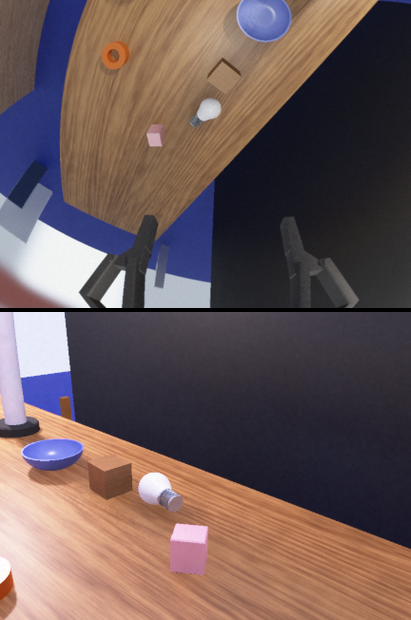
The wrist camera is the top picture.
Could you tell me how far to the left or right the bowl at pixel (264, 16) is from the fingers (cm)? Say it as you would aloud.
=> Eight centimetres right.
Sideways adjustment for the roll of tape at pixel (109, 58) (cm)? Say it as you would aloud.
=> Twenty-five centimetres left.
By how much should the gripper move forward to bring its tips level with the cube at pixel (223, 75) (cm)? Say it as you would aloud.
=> Twenty-nine centimetres.
